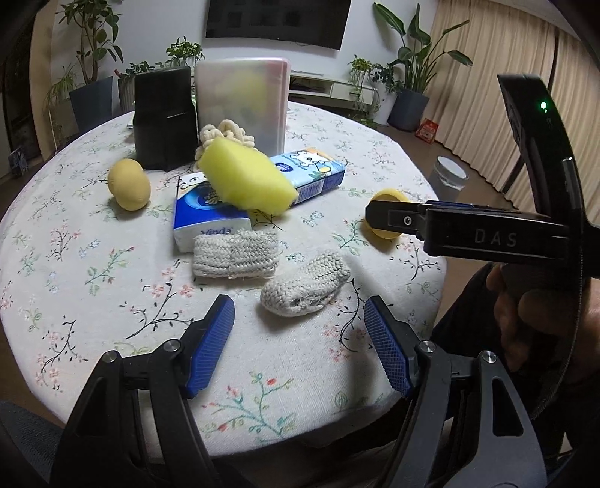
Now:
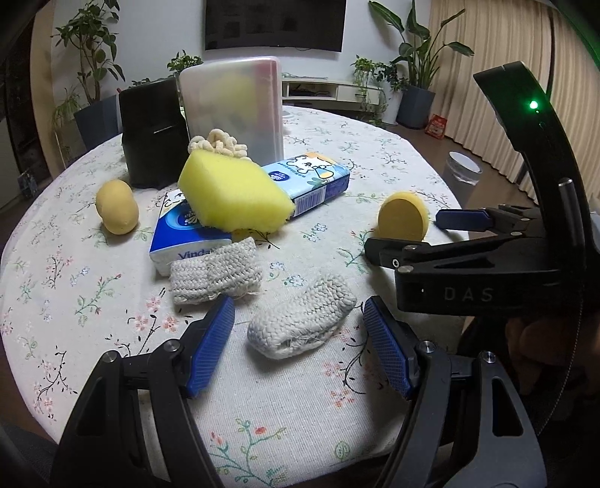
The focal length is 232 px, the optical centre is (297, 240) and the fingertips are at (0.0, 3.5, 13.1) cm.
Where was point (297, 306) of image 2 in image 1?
[304, 274]
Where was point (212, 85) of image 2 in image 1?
[226, 79]
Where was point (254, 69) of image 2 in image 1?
[267, 68]
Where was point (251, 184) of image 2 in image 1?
[264, 172]
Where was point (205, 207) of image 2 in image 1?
[226, 189]
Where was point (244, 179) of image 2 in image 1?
[258, 167]
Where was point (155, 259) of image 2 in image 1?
[177, 235]
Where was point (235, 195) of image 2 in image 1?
[251, 181]
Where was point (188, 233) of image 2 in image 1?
[210, 212]
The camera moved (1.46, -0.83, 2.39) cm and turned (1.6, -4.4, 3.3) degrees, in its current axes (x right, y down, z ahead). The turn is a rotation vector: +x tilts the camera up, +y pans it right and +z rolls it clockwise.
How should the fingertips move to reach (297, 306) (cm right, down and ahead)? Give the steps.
Match in image 1: (304, 274)
Lens distortion: small
Corrected for the turn = (304, 274) rotated by (-1.6, 4.4, -3.3) degrees = (324, 280)
Disparity in x = 324 - 297 = 27 px
Pixels from centre = 324 - 297 = 27 px
Depth = (focal length * move right - pixels from centre * move ahead) / disparity = (232 * 1.46 - 27 * 2.39) / 27 = (338.72 - 64.53) / 27 = 274.19 / 27 = 10.2 cm
Right of the camera = (x - centre x) * depth / focal length = (297 - 297) * 10.2 / 232 = 0.0 cm
Down from the camera = (y - centre y) * depth / focal length = (306 - 240) * 10.2 / 232 = 2.9 cm
From the fingertips = (right, down, depth) - fingertips = (0.0, 2.9, 10.2) - (0.0, 3.5, 13.1) = (0.0, -0.6, -2.9) cm
If I closed now, would that point be between the fingertips? maybe
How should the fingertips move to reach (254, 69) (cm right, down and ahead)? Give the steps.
Match in image 1: (267, 68)
Lens distortion: large, but it has little effect on this depth
Corrected for the turn = (267, 68) rotated by (-1.6, 4.4, -3.3) degrees = (276, 81)
Disparity in x = 276 - 254 = 22 px
Pixels from centre = 276 - 297 = -21 px
Depth = (focal length * move right - pixels from centre * move ahead) / disparity = (232 * 1.46 - (-21) * 2.39) / 22 = (338.72 - (-50.19)) / 22 = 388.91 / 22 = 17.7 cm
Right of the camera ≈ -4.2 cm
Down from the camera ≈ -16.4 cm
From the fingertips = (right, down, depth) - fingertips = (-4.2, -16.4, 17.7) - (0.0, 3.5, 13.1) = (-4.2, -19.9, 4.6) cm
If I closed now, would that point be between the fingertips? no
